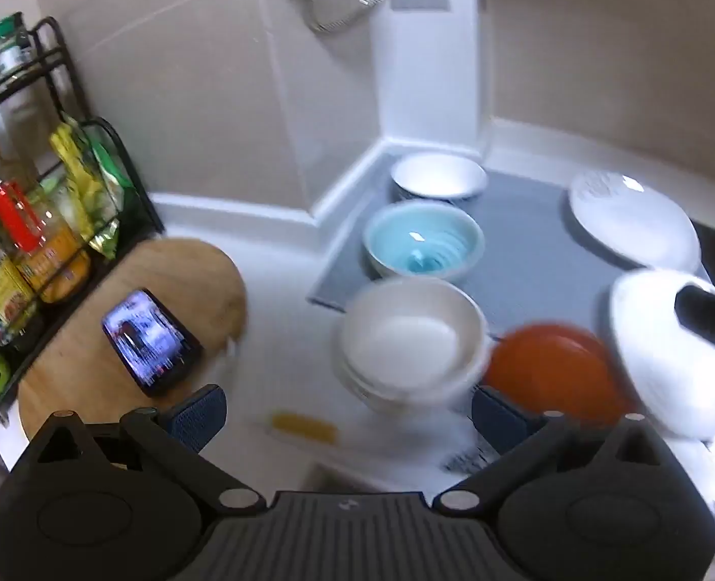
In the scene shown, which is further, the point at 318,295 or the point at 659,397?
the point at 318,295

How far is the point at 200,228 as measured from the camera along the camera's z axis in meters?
0.65

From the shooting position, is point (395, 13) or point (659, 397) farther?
point (395, 13)

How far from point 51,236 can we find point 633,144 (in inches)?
43.54

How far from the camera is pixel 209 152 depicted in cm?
53.0

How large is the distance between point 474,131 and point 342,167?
227mm

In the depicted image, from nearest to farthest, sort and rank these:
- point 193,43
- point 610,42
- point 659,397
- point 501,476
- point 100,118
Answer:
point 501,476, point 659,397, point 193,43, point 610,42, point 100,118

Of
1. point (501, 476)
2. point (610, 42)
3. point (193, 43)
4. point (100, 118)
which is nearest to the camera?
point (501, 476)

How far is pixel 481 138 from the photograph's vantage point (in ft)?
1.98

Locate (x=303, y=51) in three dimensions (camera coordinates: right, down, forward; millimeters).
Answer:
(-67, -306, 415)

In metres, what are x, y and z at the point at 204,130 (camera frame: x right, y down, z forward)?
(-0.226, -0.240, 0.501)

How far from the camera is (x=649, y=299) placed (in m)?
0.33

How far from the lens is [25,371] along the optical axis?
0.45m

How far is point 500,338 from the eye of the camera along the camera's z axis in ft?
1.18

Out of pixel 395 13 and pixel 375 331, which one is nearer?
pixel 375 331

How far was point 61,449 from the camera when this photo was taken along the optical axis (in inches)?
2.72

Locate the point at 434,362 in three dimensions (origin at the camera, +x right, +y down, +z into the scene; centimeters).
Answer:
(7.1, 6.6, 34.3)

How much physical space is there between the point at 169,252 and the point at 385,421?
0.46 meters

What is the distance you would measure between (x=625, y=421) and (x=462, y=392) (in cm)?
24.8

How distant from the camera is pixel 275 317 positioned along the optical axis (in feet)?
1.48

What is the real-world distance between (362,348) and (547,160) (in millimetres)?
534

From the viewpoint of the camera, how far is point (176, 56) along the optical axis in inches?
16.26

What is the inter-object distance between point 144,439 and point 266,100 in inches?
17.69
